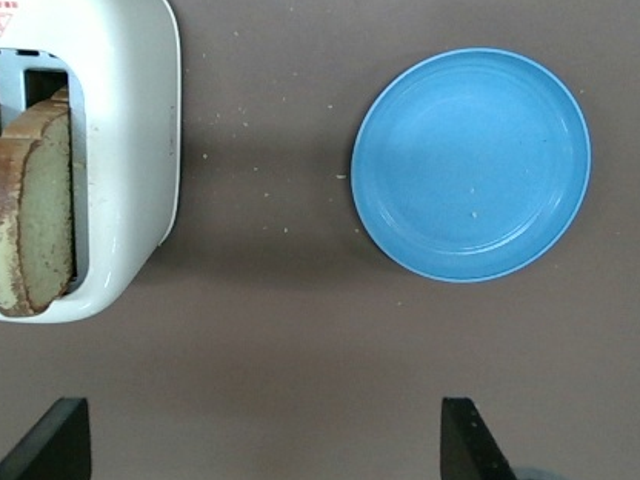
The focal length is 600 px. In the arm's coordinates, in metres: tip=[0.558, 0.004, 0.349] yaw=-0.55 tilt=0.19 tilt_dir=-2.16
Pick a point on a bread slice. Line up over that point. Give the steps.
Bread slice: pixel (25, 210)
Where the gripper would land: (295, 141)
Error right in the picture ≈ -0.129 m
Error up in the picture ≈ 0.015 m, ignoring height (the point only appears below the landing spot because of the viewpoint)
Picture right, in the arm's axes = (cos(yaw), sin(yaw)) = (cos(-0.55), sin(-0.55)) = (0.853, -0.523)
Picture up, in the arm's axes = (-sin(yaw), cos(yaw)) = (0.523, 0.853)
Move = error right × picture right + error up × picture up = -0.129 × (0.853, -0.523) + 0.015 × (0.523, 0.853) = (-0.102, 0.080) m
Target = tip + move = (0.558, 0.004) + (-0.102, 0.080) = (0.456, 0.084) m
Distance to move = √((-0.102)² + 0.080²) = 0.130 m
Lined up to begin with (within 0.02 m)? 0.130 ≥ 0.02, so no
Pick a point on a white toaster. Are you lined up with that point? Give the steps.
White toaster: pixel (31, 23)
Where the gripper would land: (295, 141)
Error right in the picture ≈ -0.140 m
Error up in the picture ≈ 0.103 m
Picture right, in the arm's axes = (cos(yaw), sin(yaw)) = (cos(-0.55), sin(-0.55)) = (0.853, -0.523)
Picture up, in the arm's axes = (-sin(yaw), cos(yaw)) = (0.523, 0.853)
Move = error right × picture right + error up × picture up = -0.140 × (0.853, -0.523) + 0.103 × (0.523, 0.853) = (-0.066, 0.161) m
Target = tip + move = (0.558, 0.004) + (-0.066, 0.161) = (0.492, 0.165) m
Distance to move = √((-0.066)² + 0.161²) = 0.174 m
Lined up (within 0.02 m)? 0.174 ≥ 0.02, so no
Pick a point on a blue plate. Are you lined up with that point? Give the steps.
Blue plate: pixel (473, 159)
Where the gripper would land: (295, 141)
Error right in the picture ≈ 0.151 m
Error up in the picture ≈ -0.017 m
Picture right, in the arm's axes = (cos(yaw), sin(yaw)) = (cos(-0.55), sin(-0.55)) = (0.853, -0.523)
Picture up, in the arm's axes = (-sin(yaw), cos(yaw)) = (0.523, 0.853)
Move = error right × picture right + error up × picture up = 0.151 × (0.853, -0.523) + (-0.017) × (0.523, 0.853) = (0.120, -0.093) m
Target = tip + move = (0.558, 0.004) + (0.120, -0.093) = (0.678, -0.089) m
Distance to move = √(0.120² + (-0.093)²) = 0.152 m
Lined up (within 0.02 m)? 0.152 ≥ 0.02, so no
